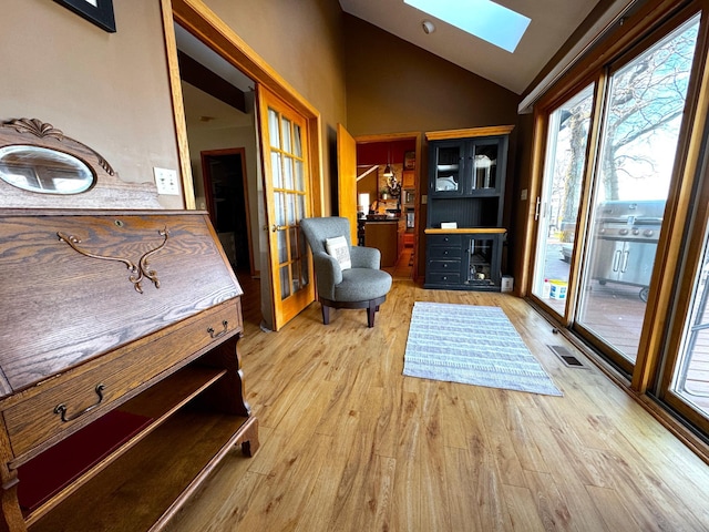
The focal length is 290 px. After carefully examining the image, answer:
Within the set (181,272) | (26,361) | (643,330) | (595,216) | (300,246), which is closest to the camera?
(26,361)

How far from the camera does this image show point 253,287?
12.9 ft

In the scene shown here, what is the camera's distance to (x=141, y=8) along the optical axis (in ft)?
3.59

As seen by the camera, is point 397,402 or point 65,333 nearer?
point 65,333

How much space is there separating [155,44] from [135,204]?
68 centimetres

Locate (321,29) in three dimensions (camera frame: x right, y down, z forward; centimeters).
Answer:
(-34, -247, 301)

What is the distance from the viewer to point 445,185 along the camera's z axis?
3.51 metres

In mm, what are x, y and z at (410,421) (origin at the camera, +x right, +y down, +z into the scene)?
(268, 746, 1384)

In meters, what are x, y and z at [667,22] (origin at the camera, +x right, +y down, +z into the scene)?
(1.58, -1.23, 1.46)

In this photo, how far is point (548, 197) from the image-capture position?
294cm

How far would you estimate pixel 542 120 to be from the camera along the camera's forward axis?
289cm

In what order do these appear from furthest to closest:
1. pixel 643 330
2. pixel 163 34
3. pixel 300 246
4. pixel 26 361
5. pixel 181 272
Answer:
pixel 300 246, pixel 643 330, pixel 163 34, pixel 181 272, pixel 26 361

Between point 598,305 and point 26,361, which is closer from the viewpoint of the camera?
point 26,361

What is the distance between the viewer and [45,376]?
1.82 feet

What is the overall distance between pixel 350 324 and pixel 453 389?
3.80ft

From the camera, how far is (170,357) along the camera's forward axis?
2.73 ft

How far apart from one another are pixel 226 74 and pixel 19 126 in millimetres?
2823

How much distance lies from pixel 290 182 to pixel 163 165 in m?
1.59

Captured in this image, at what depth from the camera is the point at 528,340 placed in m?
2.17

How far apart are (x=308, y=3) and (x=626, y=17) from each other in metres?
2.40

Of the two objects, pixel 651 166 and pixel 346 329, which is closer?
pixel 651 166

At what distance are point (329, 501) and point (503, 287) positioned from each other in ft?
10.3

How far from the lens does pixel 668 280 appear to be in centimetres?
138
